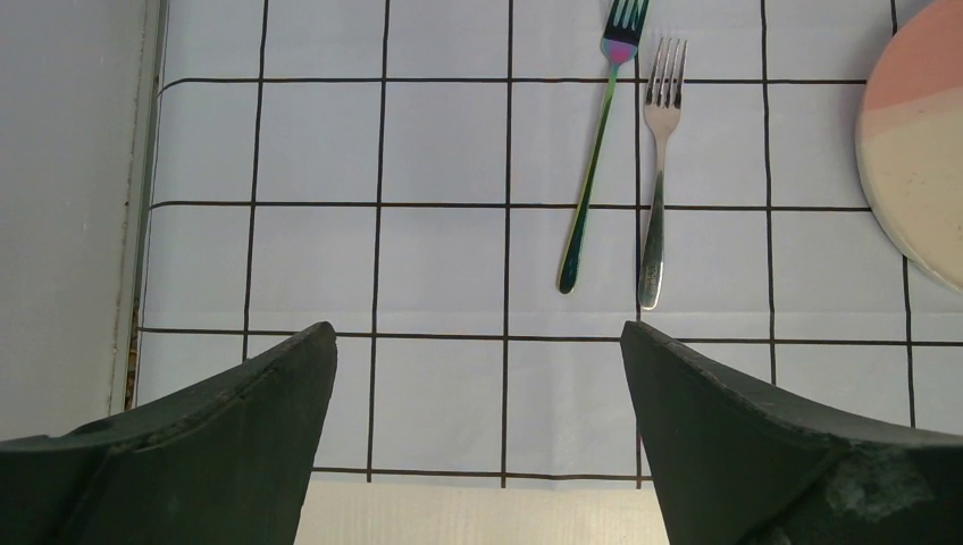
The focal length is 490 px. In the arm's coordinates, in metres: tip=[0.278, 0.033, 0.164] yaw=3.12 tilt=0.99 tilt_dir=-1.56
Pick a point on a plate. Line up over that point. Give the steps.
Plate: at (911, 114)
Going straight down, the gripper lands at: (491, 330)
Gap right in the image ≈ 0.261 m
Gap up in the image ≈ 0.133 m
Image right, in the arm's axes = (cos(yaw), sin(yaw)) = (cos(3.12), sin(3.12)) = (-1.000, 0.022)
Image up, in the arm's axes = (-sin(yaw), cos(yaw)) = (-0.022, -1.000)
Move = gap right × image right + gap up × image up = 0.261 × (-1.000, 0.022) + 0.133 × (-0.022, -1.000) = (-0.264, -0.127) m
Goal = tip + move = (0.278, 0.033) + (-0.264, -0.127) = (0.014, -0.094) m
Distance to move = √((-0.264)² + (-0.127)²) = 0.293 m
Lined up to begin with (within 0.02 m)? 0.293 ≥ 0.02, so no
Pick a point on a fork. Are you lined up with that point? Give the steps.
Fork: at (663, 87)
Going straight down, the gripper lands at: (491, 330)
Gap right in the image ≈ 0.112 m
Gap up in the image ≈ 0.155 m
Image right, in the arm's axes = (cos(yaw), sin(yaw)) = (cos(3.12), sin(3.12)) = (-1.000, 0.022)
Image up, in the arm's axes = (-sin(yaw), cos(yaw)) = (-0.022, -1.000)
Move = gap right × image right + gap up × image up = 0.112 × (-1.000, 0.022) + 0.155 × (-0.022, -1.000) = (-0.115, -0.153) m
Goal = tip + move = (0.278, 0.033) + (-0.115, -0.153) = (0.163, -0.120) m
Distance to move = √((-0.115)² + (-0.153)²) = 0.191 m
Lined up (within 0.02 m)? 0.191 ≥ 0.02, so no
